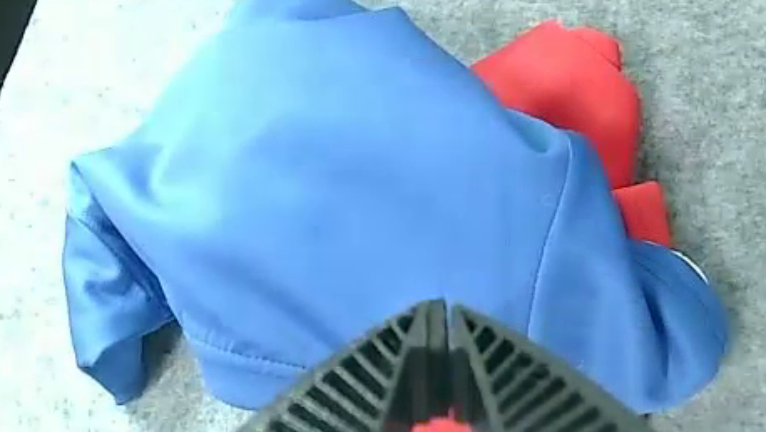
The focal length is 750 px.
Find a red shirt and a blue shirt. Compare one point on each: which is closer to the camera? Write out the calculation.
Red shirt: pixel (564, 92), depth ≈ 30.2 cm
Blue shirt: pixel (340, 176), depth ≈ 26.8 cm
Comparison: 26.8 < 30.2
Answer: blue shirt
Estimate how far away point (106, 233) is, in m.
0.333
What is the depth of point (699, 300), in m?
0.275
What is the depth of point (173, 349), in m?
0.369
